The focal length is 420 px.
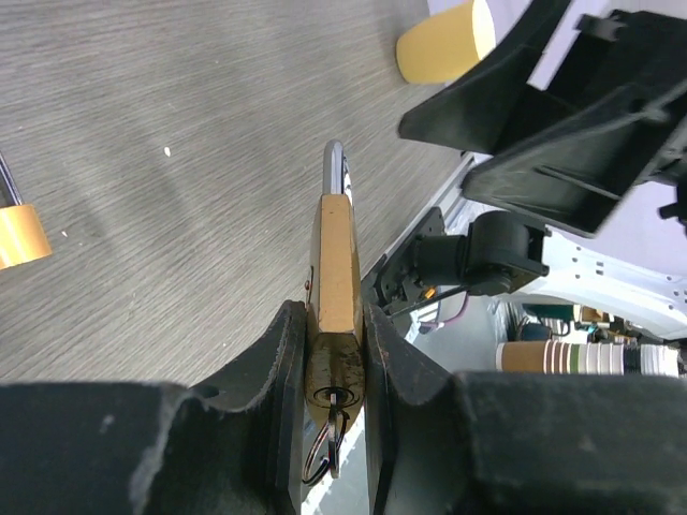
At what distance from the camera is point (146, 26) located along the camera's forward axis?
25.4 cm

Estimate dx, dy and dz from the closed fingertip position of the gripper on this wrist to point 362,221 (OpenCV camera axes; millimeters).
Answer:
(22, -59, 299)

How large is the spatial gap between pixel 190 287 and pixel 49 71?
139 mm

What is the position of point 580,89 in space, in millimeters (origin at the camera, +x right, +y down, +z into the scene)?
(137, -99, 242)

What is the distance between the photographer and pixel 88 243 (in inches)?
8.83

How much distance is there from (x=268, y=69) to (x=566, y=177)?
246mm

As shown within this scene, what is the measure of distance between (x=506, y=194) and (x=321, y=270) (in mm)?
124

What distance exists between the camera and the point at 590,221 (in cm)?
21.3

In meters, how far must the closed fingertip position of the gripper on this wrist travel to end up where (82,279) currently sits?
0.153

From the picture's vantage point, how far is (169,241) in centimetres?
26.3

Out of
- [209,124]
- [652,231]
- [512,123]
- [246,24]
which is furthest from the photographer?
[652,231]

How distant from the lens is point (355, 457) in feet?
1.396

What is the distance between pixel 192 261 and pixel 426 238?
1.032 feet

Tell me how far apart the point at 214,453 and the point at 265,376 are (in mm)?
33

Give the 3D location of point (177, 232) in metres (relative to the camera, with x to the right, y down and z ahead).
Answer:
(-0.107, -0.018, 0.269)

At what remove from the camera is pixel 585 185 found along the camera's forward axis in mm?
204

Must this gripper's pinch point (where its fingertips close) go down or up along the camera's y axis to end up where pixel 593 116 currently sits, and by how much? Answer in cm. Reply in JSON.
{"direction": "up", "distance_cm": 8.3}

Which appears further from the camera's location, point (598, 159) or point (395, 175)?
point (395, 175)

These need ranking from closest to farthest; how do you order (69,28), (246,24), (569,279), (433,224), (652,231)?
(69,28)
(246,24)
(569,279)
(433,224)
(652,231)

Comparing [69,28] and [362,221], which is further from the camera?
[362,221]

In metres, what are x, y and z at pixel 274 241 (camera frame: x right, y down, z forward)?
(-0.057, -0.014, 0.339)

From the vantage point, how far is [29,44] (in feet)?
0.670

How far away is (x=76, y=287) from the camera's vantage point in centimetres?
21.9

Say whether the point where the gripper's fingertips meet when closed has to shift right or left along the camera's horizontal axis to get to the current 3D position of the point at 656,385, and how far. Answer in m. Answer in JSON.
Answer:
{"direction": "right", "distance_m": 0.029}

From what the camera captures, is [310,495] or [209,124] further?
[310,495]

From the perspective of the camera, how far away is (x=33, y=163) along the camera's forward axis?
8.04 inches

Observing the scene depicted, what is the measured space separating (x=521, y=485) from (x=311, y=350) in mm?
80
